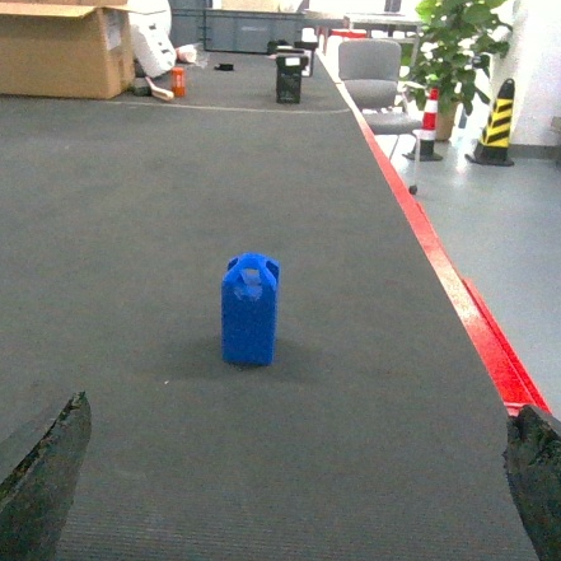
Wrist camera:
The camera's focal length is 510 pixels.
Fingertips: closer than 20 cm to the red edge strip seen at 518,391? Answer: nope
